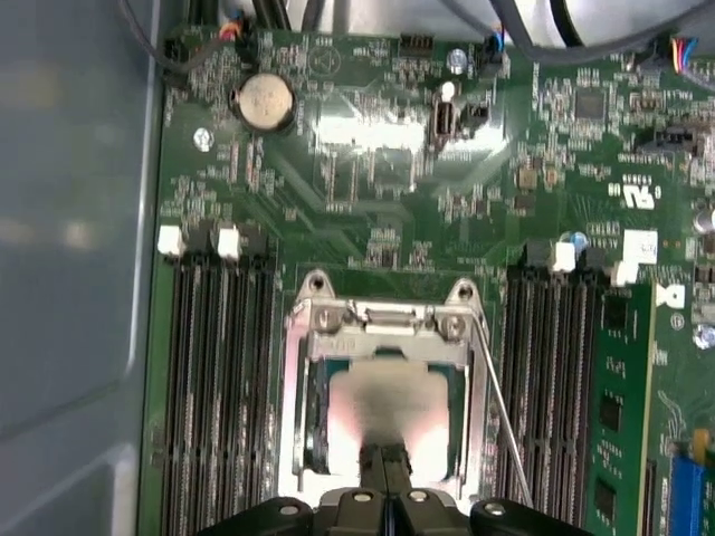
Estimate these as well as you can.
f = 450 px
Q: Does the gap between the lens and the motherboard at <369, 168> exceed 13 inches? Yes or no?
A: No.
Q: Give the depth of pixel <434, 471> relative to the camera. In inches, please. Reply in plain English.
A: 6.2 inches or so.
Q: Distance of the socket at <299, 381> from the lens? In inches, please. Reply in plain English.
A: That's 6.5 inches.
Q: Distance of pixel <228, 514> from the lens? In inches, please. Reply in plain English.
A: Depth: 6.5 inches.
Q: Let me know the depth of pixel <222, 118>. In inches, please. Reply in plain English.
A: The camera is 6.6 inches from pixel <222, 118>.
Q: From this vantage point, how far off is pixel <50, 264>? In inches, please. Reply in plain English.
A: Maybe 4.5 inches.
